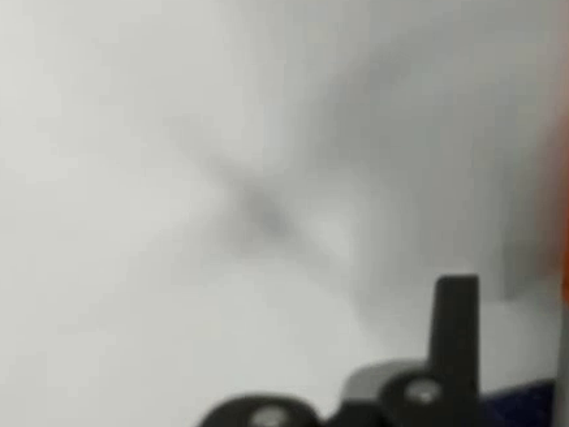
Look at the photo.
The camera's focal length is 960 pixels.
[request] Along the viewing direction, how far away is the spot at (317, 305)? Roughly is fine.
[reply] The spot at (317, 305) sits about 18 centimeters away.
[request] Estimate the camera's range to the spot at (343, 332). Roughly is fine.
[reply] The spot at (343, 332) sits about 19 centimeters away.
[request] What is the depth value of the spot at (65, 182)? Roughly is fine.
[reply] I'd say 18 centimeters.
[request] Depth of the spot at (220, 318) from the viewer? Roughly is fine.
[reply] 19 centimeters.
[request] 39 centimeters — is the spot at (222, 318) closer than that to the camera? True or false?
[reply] true
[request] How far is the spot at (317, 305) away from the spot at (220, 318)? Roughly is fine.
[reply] Looks like 2 centimeters.
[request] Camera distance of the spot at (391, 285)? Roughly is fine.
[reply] The spot at (391, 285) sits about 18 centimeters away.
